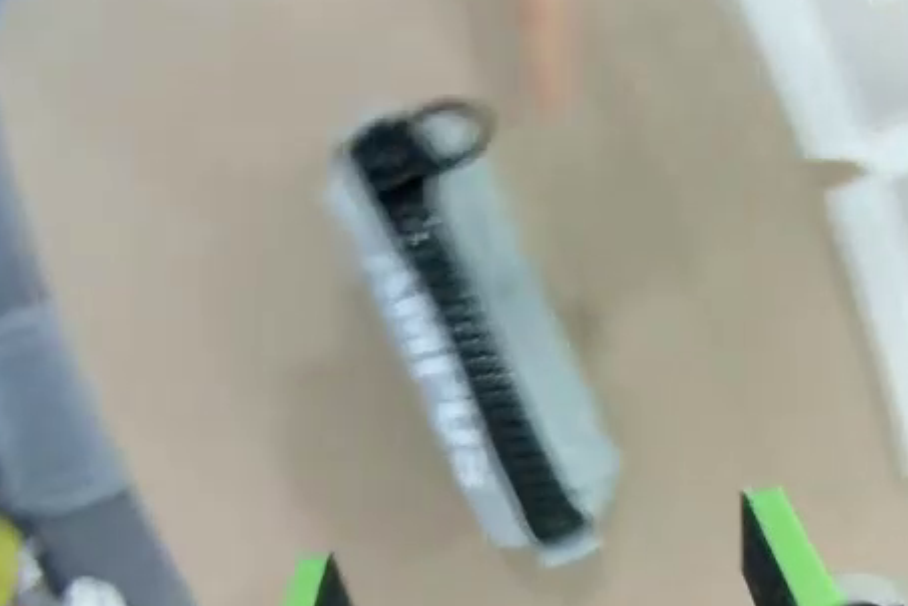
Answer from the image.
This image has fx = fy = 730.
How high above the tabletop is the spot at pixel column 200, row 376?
Measured up from the tabletop, the spot at pixel column 200, row 376 is at 0.000m.
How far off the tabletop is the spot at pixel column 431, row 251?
Relative to the tabletop, the height of the spot at pixel column 431, row 251 is 0.092m.
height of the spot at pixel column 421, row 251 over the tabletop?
Relative to the tabletop, the height of the spot at pixel column 421, row 251 is 0.093m.
